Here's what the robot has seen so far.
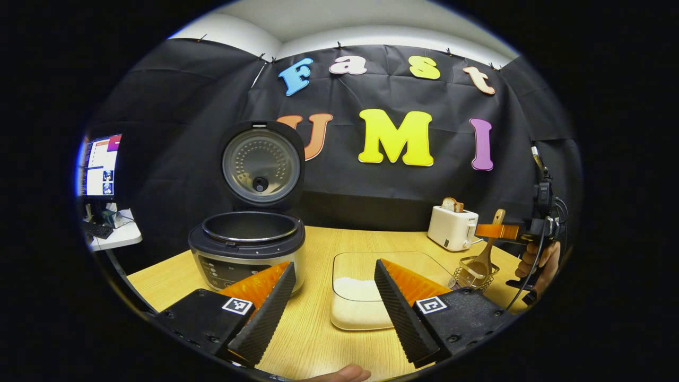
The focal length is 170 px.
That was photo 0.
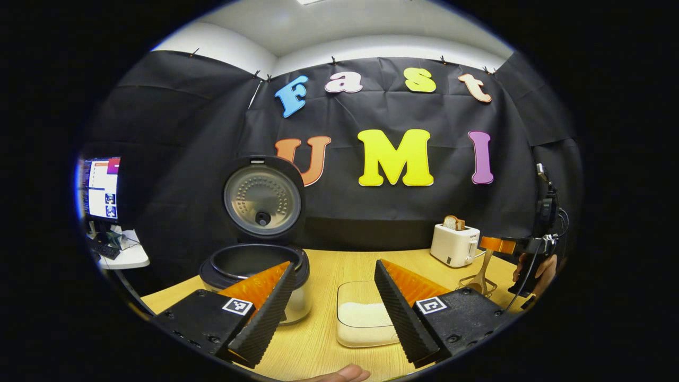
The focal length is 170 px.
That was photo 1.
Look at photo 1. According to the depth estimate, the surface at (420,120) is 0.641 m from the camera.
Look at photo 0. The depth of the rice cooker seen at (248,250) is 0.193 m.
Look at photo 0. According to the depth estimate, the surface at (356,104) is 0.695 m from the camera.
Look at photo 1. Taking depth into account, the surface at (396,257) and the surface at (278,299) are 0.650 m apart.
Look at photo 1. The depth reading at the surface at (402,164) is 0.670 m.
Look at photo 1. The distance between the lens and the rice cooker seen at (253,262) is 0.340 m.
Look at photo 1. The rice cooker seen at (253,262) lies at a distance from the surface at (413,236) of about 0.636 m.
